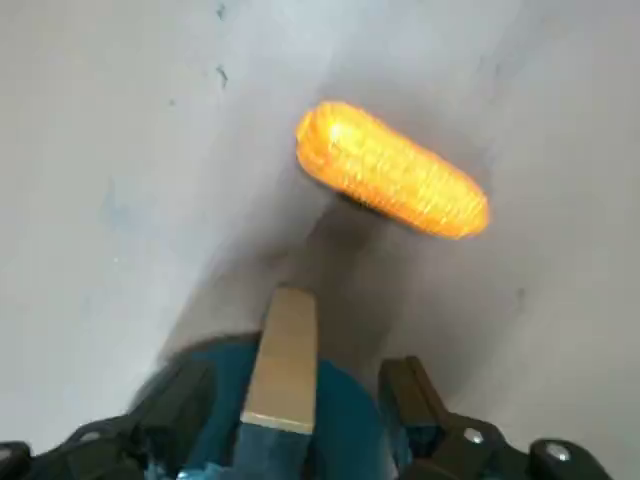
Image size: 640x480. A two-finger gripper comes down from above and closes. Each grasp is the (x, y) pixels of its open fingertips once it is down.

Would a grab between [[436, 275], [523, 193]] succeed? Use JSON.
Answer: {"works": false, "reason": "slips"}

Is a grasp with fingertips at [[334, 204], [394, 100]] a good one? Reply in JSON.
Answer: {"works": true}

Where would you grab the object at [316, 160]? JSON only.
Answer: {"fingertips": [[369, 216], [423, 126]]}

